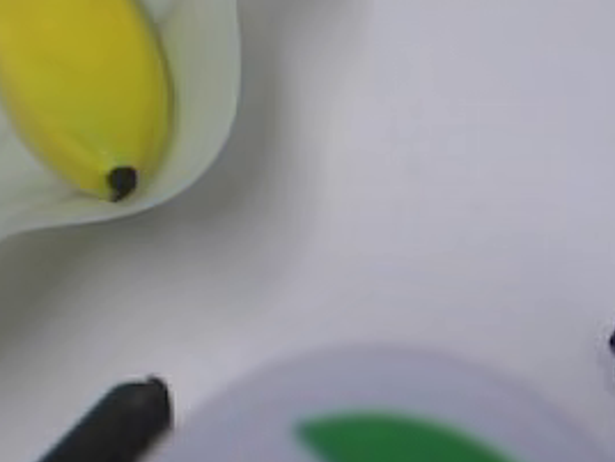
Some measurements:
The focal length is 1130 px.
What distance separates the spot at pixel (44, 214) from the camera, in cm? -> The depth is 20.6 cm.
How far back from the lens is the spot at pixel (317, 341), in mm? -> 242 mm from the camera.
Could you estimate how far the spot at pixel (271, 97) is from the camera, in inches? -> Maybe 10.4 in.
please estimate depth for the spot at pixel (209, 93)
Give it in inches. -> About 8.3 in.
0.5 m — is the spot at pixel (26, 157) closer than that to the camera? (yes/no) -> yes
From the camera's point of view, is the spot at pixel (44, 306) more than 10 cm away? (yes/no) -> yes
